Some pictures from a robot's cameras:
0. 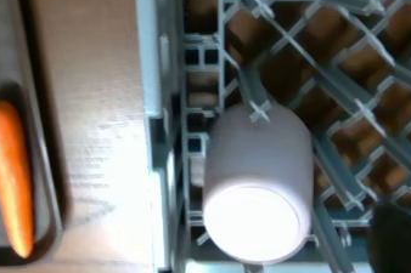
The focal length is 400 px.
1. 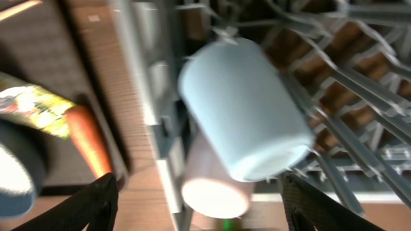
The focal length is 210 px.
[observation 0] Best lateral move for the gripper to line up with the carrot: left.
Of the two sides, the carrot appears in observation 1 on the left.
